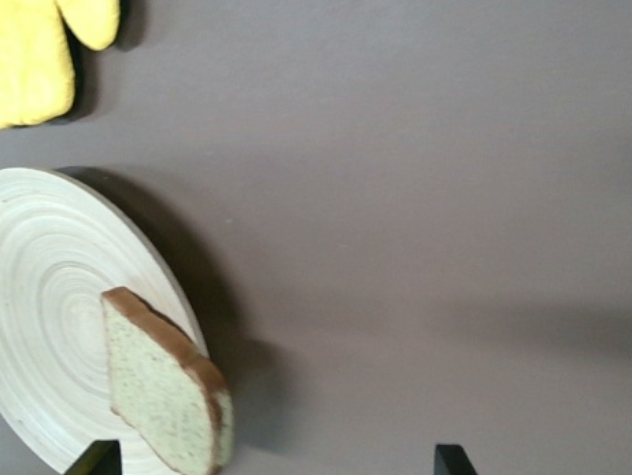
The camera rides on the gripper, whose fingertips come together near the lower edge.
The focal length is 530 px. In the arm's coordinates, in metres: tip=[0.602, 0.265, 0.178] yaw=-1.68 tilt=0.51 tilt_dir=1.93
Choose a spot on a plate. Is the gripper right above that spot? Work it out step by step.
Plate: pixel (37, 242)
Spot straight below the gripper: (430, 271)
Offset right in the image: about -0.319 m
Offset up in the image: about -0.017 m (as if seen from straight overhead; perspective puts the point's pixel above the landing spot)
Image right, in the arm's axes = (cos(yaw), sin(yaw)) = (cos(-1.68), sin(-1.68)) = (-0.109, -0.994)
Image up, in the arm's axes = (-sin(yaw), cos(yaw)) = (0.994, -0.109)
Move = offset right * image right + offset up * image up = -0.319 * (-0.109, -0.994) + (-0.017) * (0.994, -0.109) = (0.018, 0.319) m
Target = tip + move = (0.602, 0.265) + (0.018, 0.319) = (0.620, 0.584) m
Length of the move = sqrt(0.018^2 + 0.319^2) = 0.320 m
Lined up (within 0.02 m)? 0.320 >= 0.02, so no
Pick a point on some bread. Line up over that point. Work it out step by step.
Bread: pixel (169, 390)
Spot straight below the gripper: (430, 271)
Offset right in the image: about -0.160 m
Offset up in the image: about -0.093 m
Image right, in the arm's axes = (cos(yaw), sin(yaw)) = (cos(-1.68), sin(-1.68)) = (-0.109, -0.994)
Image up, in the arm's axes = (-sin(yaw), cos(yaw)) = (0.994, -0.109)
Move = offset right * image right + offset up * image up = -0.160 * (-0.109, -0.994) + (-0.093) * (0.994, -0.109) = (-0.075, 0.169) m
Target = tip + move = (0.602, 0.265) + (-0.075, 0.169) = (0.527, 0.434) m
Length of the move = sqrt((-0.075)^2 + 0.169^2) = 0.185 m
Lined up already (within 0.02 m)? 0.185 >= 0.02, so no
